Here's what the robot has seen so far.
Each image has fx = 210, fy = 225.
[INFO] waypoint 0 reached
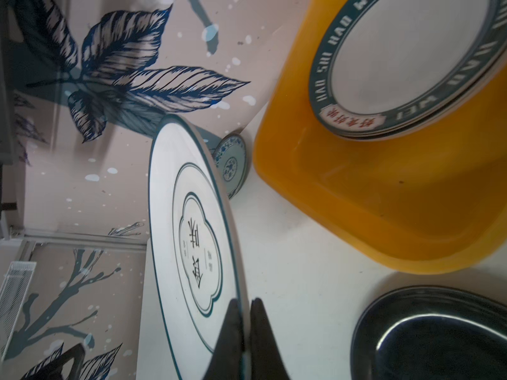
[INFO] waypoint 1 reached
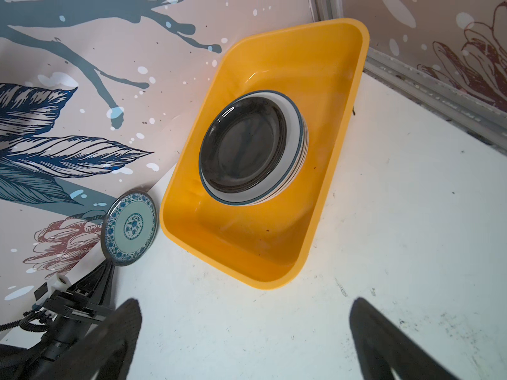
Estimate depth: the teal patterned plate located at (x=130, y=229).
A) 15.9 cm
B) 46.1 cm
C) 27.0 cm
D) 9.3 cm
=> B
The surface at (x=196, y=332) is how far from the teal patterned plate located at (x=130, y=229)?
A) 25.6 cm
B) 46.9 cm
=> A
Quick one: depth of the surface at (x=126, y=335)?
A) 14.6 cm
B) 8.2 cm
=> B
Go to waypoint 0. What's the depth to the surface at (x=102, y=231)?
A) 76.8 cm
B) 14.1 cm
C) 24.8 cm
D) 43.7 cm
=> A
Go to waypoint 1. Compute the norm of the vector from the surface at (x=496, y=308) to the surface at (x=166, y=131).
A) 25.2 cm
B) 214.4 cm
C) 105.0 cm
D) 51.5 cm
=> D
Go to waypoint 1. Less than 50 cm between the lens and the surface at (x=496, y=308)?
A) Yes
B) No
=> A
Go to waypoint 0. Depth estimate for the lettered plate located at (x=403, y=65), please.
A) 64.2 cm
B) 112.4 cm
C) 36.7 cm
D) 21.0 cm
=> D
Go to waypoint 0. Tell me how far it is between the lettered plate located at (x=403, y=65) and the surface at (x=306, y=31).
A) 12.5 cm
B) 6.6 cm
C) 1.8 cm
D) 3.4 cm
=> A
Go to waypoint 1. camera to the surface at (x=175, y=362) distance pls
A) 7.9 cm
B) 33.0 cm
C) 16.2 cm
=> B
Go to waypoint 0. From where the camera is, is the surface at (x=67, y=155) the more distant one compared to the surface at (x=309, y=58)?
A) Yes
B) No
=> A
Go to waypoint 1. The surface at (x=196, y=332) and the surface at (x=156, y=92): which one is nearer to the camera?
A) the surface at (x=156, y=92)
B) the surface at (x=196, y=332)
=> B
